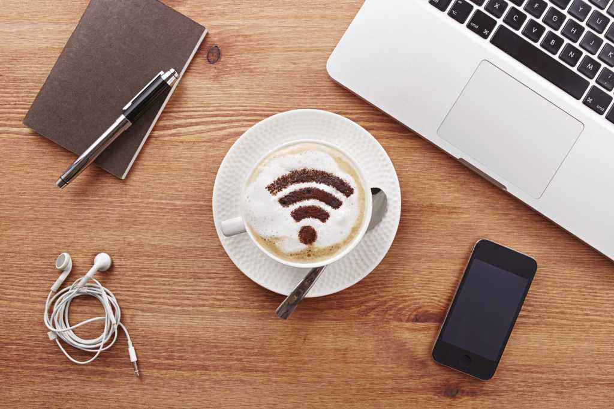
* **depth of the white coffee cup:** 0.514 m
* **the white saucer depth value:** 0.548 m
* **camera-to-metal spoon distance:** 0.533 m
* **distance from the white saucer seen at <300, 131> to the black smartphone seen at <484, 309>:** 0.230 m
* **the spot at pixel <602, 219> depth estimate:** 0.542 m
* **the coiled earphone cable camera depth:** 0.569 m
* **the black smartphone camera distance:** 0.573 m
